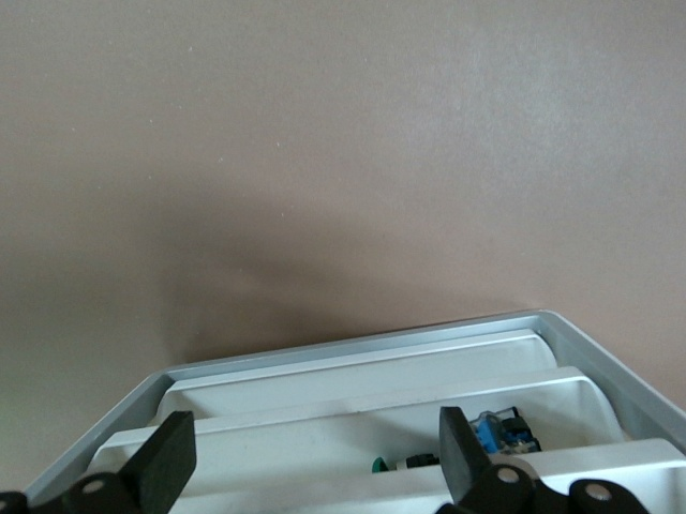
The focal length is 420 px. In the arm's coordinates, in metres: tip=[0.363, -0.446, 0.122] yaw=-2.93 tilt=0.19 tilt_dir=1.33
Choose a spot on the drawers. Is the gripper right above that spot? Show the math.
Drawers: pixel (354, 437)
Going straight down, the gripper lands at: (346, 305)
Error right in the image ≈ 0.011 m
Error up in the image ≈ -0.034 m
Image right, in the arm's axes = (cos(yaw), sin(yaw)) = (cos(-2.93), sin(-2.93)) = (-0.978, -0.210)
Image up, in the arm's axes = (-sin(yaw), cos(yaw)) = (0.210, -0.978)
Move = error right · image right + error up · image up = 0.011 · (-0.978, -0.210) + (-0.034) · (0.210, -0.978) = (-0.018, 0.031) m
Target = tip + move = (0.363, -0.446) + (-0.018, 0.031) = (0.345, -0.415) m
Distance to move = √((-0.018)² + 0.031²) = 0.036 m
Lined up (within 0.02 m)? 0.036 ≥ 0.02, so no
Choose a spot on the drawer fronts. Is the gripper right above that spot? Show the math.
Drawer fronts: pixel (322, 426)
Going straight down, the gripper lands at: (346, 305)
Error right in the image ≈ -0.004 m
Error up in the image ≈ -0.029 m
Image right, in the arm's axes = (cos(yaw), sin(yaw)) = (cos(-2.93), sin(-2.93)) = (-0.978, -0.210)
Image up, in the arm's axes = (-sin(yaw), cos(yaw)) = (0.210, -0.978)
Move = error right · image right + error up · image up = -0.004 · (-0.978, -0.210) + (-0.029) · (0.210, -0.978) = (-0.002, 0.029) m
Target = tip + move = (0.363, -0.446) + (-0.002, 0.029) = (0.361, -0.417) m
Distance to move = √((-0.002)² + 0.029²) = 0.029 m
Lined up (within 0.02 m)? 0.029 ≥ 0.02, so no
